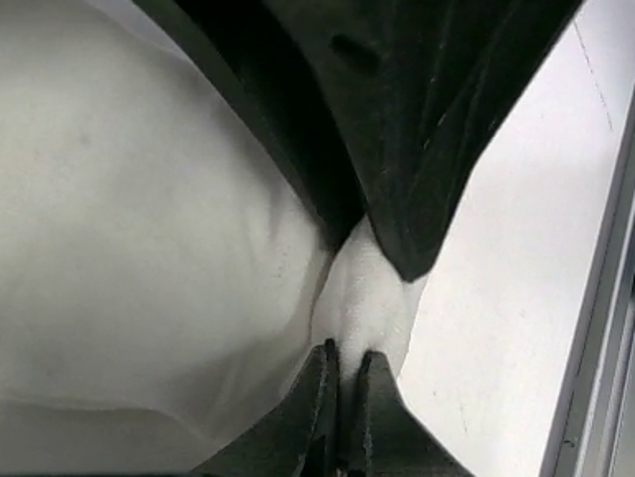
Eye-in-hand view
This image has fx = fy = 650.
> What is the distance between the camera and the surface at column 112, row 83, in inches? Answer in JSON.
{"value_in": 6.2}
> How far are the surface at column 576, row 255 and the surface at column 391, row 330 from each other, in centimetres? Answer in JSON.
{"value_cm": 14.0}
